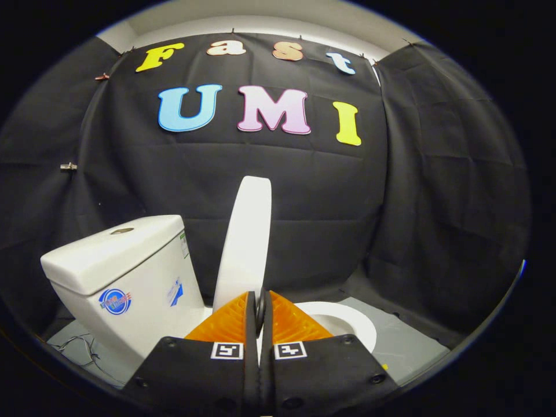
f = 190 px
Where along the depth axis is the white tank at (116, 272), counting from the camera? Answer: 13.1 cm.
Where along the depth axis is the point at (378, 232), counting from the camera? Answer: 110.7 cm.
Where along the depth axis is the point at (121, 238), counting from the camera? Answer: 17.1 cm.
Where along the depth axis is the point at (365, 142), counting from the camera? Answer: 95.7 cm.
